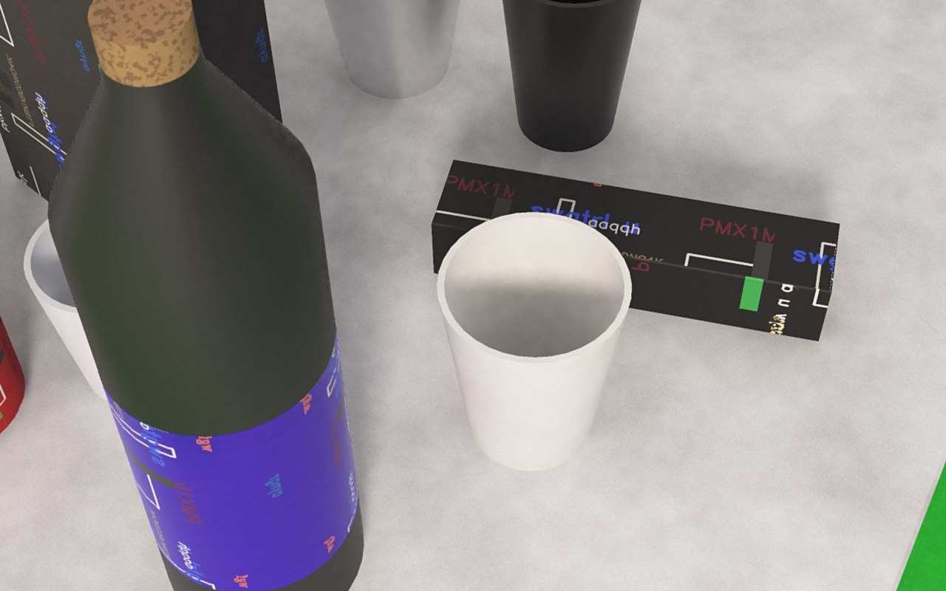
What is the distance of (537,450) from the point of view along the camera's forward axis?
2.290ft

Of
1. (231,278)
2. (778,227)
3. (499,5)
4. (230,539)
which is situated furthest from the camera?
(499,5)

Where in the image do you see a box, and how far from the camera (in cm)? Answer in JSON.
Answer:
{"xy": [668, 246], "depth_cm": 74.9}

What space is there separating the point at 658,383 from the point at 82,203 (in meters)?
0.34

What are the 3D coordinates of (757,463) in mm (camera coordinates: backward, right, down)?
(-717, 131, 77)

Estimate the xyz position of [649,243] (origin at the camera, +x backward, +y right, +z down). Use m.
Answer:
(-0.750, 0.085, -0.025)

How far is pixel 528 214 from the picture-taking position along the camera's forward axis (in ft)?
2.23

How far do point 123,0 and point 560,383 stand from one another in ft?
0.88

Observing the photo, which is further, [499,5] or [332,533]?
[499,5]

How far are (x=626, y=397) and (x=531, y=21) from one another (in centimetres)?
19.0

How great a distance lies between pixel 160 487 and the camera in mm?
583

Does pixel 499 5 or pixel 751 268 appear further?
pixel 499 5

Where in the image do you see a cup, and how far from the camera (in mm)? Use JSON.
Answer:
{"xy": [533, 313], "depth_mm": 720}

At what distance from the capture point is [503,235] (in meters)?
0.68

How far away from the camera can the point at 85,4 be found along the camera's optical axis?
2.099 ft

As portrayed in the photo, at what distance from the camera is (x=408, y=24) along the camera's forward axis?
2.680 ft

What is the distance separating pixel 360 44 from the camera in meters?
0.83

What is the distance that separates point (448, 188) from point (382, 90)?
4.55 inches

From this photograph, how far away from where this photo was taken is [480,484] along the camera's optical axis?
712 mm
